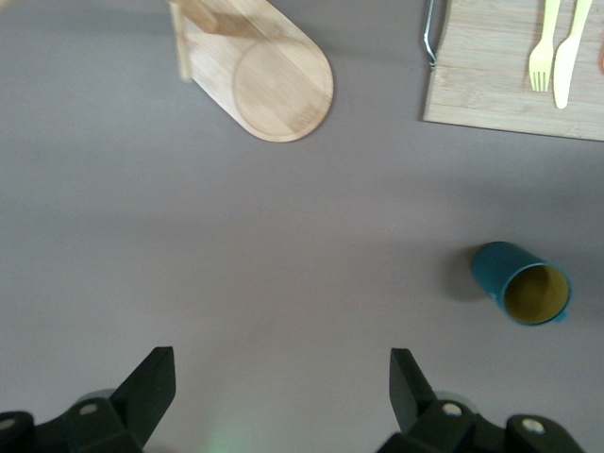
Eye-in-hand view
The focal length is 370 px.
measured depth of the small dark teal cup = 0.491 m
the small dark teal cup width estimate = 0.082 m
